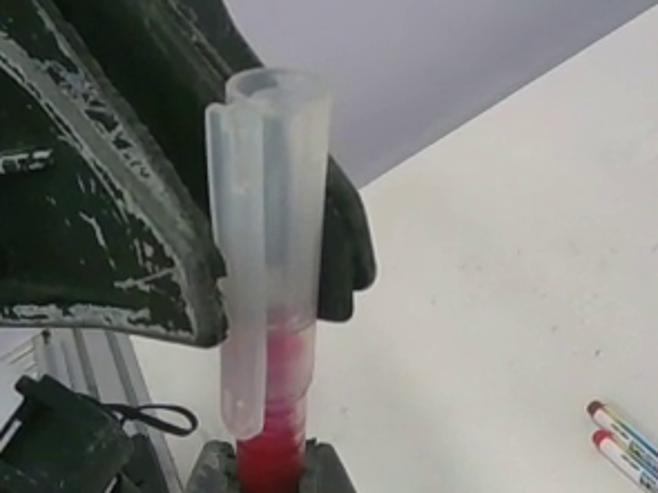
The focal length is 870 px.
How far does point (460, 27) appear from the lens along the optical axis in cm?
82.4

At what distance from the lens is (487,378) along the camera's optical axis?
55.1cm

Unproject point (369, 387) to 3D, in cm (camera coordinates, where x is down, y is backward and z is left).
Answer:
(9.6, -58.7, -2.7)

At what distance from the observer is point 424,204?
0.714m

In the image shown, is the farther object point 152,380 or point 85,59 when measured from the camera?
point 152,380

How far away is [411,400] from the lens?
0.561 meters

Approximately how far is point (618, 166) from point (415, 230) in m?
0.155

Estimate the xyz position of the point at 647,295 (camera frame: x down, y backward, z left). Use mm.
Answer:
(32, -550, -198)

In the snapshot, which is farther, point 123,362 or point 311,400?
point 123,362

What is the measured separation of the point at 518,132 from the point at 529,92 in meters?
0.055

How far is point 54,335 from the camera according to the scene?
790 mm

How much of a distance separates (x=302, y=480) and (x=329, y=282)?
1.12 inches

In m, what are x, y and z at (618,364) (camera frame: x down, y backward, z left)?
(0.071, -0.519, -0.172)

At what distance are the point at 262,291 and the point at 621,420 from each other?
1.393 feet

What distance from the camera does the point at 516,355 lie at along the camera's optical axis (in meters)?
0.556

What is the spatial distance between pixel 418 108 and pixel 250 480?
0.752 metres

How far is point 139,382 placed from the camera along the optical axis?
68.9 centimetres

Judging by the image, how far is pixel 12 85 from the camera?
0.121 m

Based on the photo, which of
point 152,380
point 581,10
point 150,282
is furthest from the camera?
point 581,10

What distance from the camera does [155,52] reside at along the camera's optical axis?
0.124 metres

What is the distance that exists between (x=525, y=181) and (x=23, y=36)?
0.601m

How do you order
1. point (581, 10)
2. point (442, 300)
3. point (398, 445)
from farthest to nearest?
point (581, 10), point (442, 300), point (398, 445)
